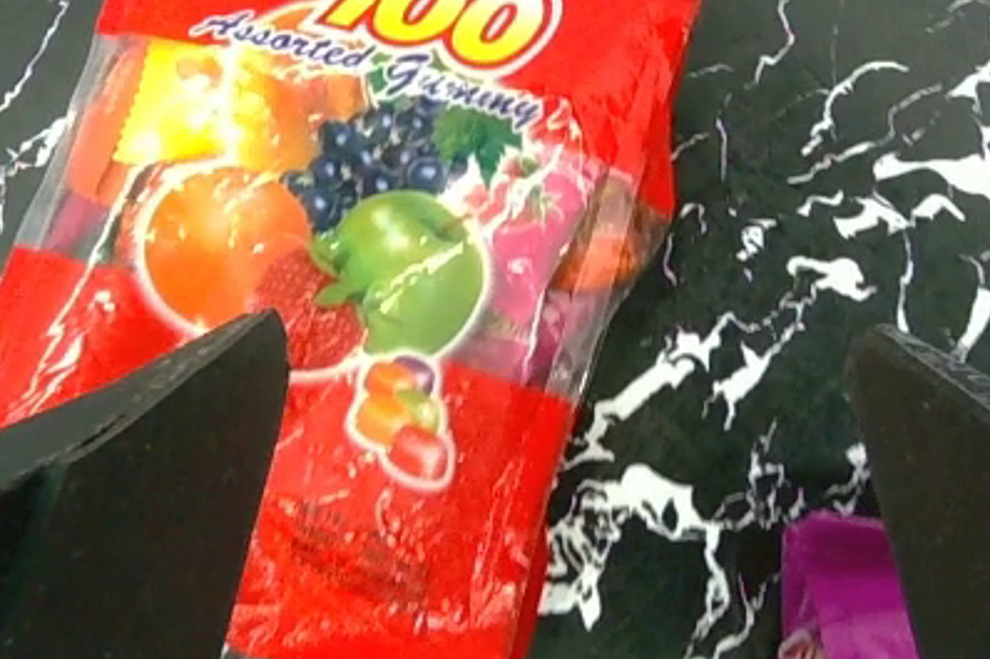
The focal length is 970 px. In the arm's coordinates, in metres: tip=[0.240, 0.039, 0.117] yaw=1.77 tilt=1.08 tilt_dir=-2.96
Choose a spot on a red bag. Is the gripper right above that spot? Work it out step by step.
Red bag: at (346, 264)
Going straight down, the gripper lands at: (566, 369)
Gap right in the image: about -0.046 m
Gap up in the image: about 0.021 m
Image right, in the arm's axes = (cos(yaw), sin(yaw)) = (cos(1.77), sin(1.77)) = (-0.198, 0.980)
Image up, in the arm's axes = (-sin(yaw), cos(yaw)) = (-0.980, -0.198)
Move = gap right * image right + gap up * image up = -0.046 * (-0.198, 0.980) + 0.021 * (-0.980, -0.198) = (-0.011, -0.049) m
Target = tip + move = (0.240, 0.039) + (-0.011, -0.049) = (0.229, -0.010) m
Distance to move = sqrt((-0.011)^2 + (-0.049)^2) = 0.050 m
Lined up (within 0.02 m)? 0.050 >= 0.02, so no
